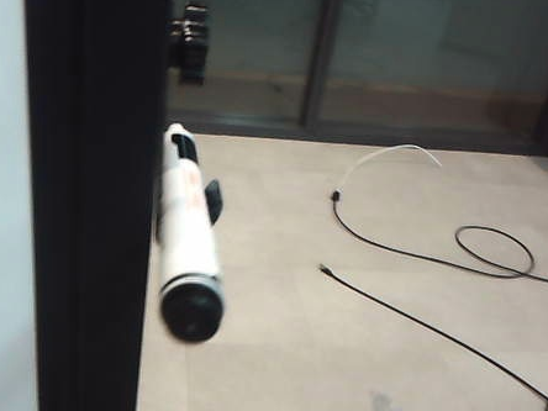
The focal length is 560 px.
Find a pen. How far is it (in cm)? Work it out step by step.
Location: (186, 233)
Opposite edges: (157, 234), (213, 233)
Apparent size = √((213 − 157)² + (234 − 233)²) = 56 px
True size ≈ 1.6 cm
Depth = focal length × true size ÷ apparent size = 560 × 1.6 ÷ 56 = 16.0 cm
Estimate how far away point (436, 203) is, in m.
2.066
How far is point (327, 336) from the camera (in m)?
1.373
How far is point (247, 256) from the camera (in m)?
1.635
